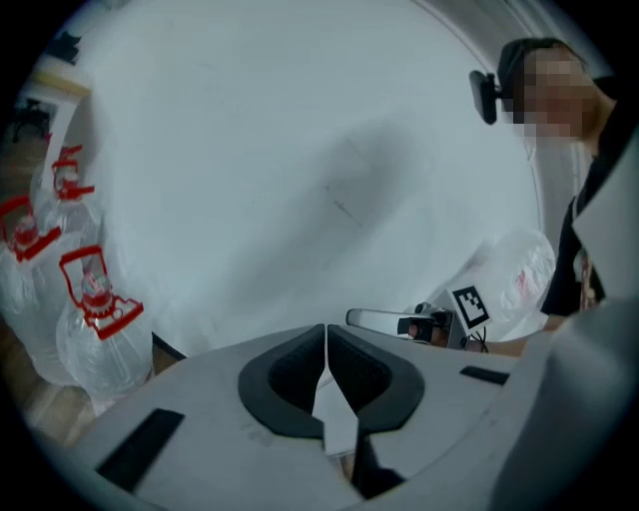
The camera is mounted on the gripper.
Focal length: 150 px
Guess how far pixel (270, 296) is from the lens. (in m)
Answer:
0.415 m
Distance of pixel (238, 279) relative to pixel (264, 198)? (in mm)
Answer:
236 mm
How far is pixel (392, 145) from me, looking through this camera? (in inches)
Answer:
12.7 in
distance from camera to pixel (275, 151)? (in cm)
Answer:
30.7 cm
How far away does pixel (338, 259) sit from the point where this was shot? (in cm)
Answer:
40.2 cm
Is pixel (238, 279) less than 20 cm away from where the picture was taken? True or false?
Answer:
False
